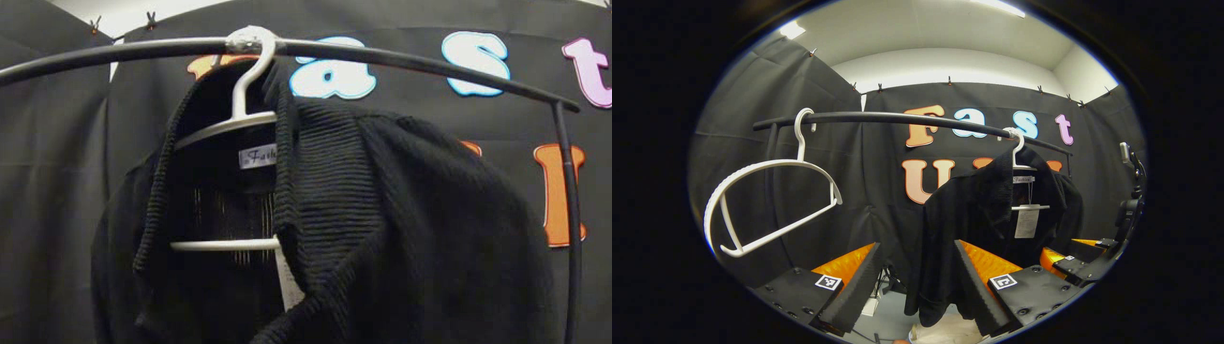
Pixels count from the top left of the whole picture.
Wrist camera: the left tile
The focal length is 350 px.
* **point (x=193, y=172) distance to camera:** 27.4 centimetres
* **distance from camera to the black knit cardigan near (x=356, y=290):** 17.2 centimetres
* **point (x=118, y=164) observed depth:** 109.0 centimetres
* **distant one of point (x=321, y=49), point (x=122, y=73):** point (x=122, y=73)
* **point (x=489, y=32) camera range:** 87.4 centimetres
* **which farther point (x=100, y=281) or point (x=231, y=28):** point (x=231, y=28)
